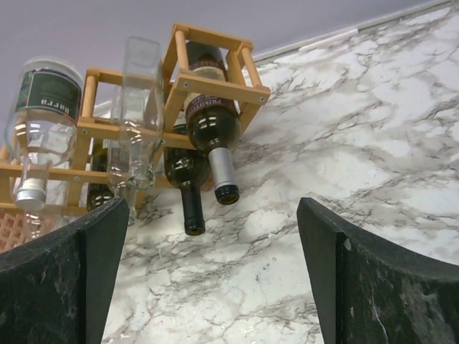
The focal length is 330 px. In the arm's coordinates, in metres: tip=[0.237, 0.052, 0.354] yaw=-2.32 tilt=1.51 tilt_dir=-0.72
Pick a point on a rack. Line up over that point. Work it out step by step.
Rack: at (221, 87)
Where the gripper would land: (329, 329)
Offset right in the image ≈ -0.056 m
Offset up in the image ≈ 0.245 m
Image right, in the arm's axes = (cos(yaw), sin(yaw)) = (cos(-2.32), sin(-2.32)) = (-0.681, -0.732)
Image up, in the arm's axes = (-sin(yaw), cos(yaw)) = (0.732, -0.681)
Move = offset right × image right + offset up × image up = -0.056 × (-0.681, -0.732) + 0.245 × (0.732, -0.681) = (0.217, -0.126) m
New position = tip + move = (0.237, 0.052) + (0.217, -0.126) = (0.454, -0.074) m
Length of the move = √(0.217² + (-0.126)²) = 0.251 m
Lined up before moving (within 0.02 m)? 0.251 ≥ 0.02, so no
